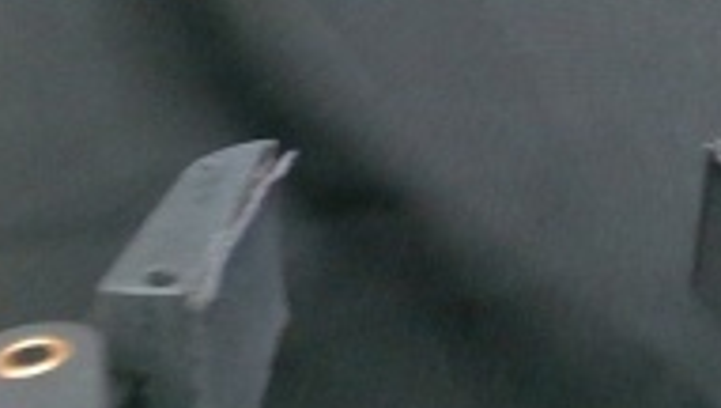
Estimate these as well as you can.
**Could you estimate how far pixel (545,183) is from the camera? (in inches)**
5.4

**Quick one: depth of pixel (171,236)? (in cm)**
8.0

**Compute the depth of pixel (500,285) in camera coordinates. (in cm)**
12.1

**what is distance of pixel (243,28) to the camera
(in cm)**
14.4

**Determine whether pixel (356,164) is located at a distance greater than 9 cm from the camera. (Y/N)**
Y

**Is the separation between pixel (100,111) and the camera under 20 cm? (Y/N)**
Y

